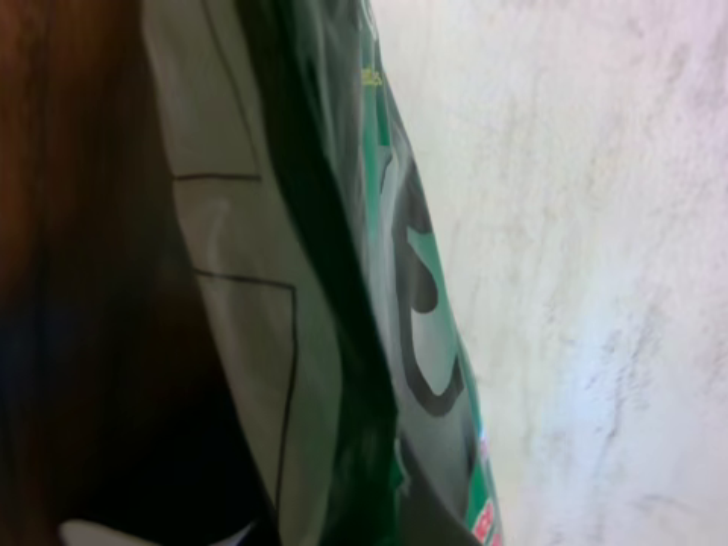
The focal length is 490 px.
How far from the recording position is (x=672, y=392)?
17.9 centimetres

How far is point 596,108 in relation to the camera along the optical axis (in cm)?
16.4

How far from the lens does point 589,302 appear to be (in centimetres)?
18.4

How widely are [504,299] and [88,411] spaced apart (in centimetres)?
15.2

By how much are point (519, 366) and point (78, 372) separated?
16.0cm

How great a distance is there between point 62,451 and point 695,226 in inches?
8.05

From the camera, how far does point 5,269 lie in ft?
0.372

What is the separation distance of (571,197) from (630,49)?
0.049 meters

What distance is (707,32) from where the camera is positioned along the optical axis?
0.478ft

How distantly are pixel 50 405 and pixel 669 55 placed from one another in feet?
0.677

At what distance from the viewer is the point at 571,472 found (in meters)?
0.207

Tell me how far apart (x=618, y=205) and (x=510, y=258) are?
0.041 metres

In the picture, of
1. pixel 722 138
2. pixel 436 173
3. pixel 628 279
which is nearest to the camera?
pixel 722 138

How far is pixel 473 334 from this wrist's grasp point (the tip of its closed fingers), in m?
0.125

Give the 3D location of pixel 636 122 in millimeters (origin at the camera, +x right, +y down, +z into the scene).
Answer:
(87, -48, 160)

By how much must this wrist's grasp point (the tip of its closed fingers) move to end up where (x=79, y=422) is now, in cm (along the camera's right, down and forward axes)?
(-7.8, 0.9, 4.4)

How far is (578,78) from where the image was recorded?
0.164 m

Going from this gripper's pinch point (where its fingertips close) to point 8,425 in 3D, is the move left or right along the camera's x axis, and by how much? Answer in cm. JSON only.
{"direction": "left", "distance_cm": 8.7}

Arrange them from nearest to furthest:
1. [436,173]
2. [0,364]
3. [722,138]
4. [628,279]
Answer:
[0,364], [722,138], [628,279], [436,173]

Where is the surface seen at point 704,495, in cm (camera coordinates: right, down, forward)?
(12.5, 8.1, 18.4)

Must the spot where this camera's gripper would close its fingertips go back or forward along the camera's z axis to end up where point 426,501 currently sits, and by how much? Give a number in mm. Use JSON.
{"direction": "back", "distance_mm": 32}

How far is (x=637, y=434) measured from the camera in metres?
0.190

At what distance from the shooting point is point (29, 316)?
12.0 cm

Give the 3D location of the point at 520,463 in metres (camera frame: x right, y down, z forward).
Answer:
(0.068, 0.083, 0.217)

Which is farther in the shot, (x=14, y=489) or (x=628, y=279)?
(x=628, y=279)

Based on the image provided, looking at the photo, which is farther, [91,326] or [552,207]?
[552,207]

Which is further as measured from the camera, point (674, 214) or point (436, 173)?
point (436, 173)
